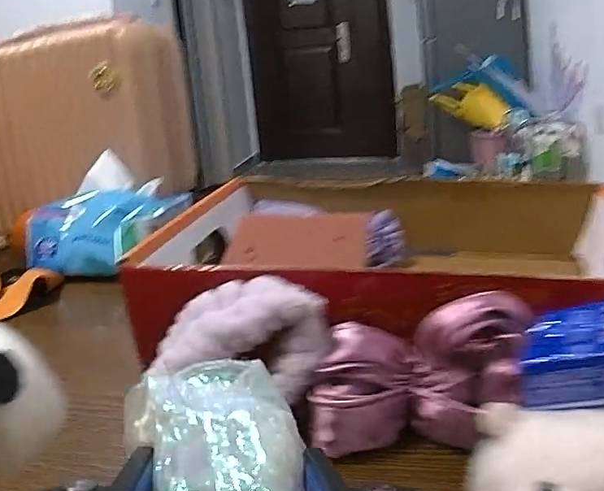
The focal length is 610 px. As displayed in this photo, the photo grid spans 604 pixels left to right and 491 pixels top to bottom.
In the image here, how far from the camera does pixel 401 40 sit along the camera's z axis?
450.3 centimetres

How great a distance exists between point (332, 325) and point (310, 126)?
464.7 centimetres

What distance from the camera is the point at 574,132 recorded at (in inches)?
76.69

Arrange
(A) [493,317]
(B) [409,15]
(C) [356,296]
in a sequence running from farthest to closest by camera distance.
(B) [409,15], (C) [356,296], (A) [493,317]

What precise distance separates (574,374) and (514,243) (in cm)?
30.1

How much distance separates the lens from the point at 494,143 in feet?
8.269

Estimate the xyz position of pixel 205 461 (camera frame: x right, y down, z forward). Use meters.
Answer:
(-0.021, 0.047, 0.125)

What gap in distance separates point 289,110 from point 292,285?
4.654 metres

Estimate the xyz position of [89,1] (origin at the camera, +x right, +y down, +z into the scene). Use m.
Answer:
(-0.980, -1.203, 2.620)

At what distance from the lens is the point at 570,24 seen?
2029 millimetres

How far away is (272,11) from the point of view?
4.605 m

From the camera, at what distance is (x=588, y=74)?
6.116 feet

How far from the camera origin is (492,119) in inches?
99.88

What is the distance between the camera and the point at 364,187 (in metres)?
0.515

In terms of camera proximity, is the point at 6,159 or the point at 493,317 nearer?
the point at 493,317

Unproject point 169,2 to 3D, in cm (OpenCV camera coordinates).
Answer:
(-74.6, -146.4, 334.9)

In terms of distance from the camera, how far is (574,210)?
1.576 ft

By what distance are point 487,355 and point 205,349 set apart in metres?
0.127

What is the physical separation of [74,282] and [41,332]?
103 millimetres

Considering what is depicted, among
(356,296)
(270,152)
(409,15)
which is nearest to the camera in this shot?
(356,296)

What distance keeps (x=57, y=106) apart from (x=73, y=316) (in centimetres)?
27.0
